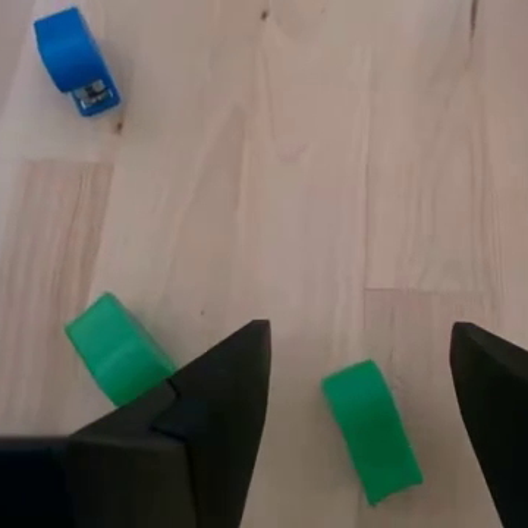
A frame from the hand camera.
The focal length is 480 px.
Getting the fingertips onto the blue stapler requires moving 0.099 metres to the left, 0.068 metres up and 0.084 metres forward.
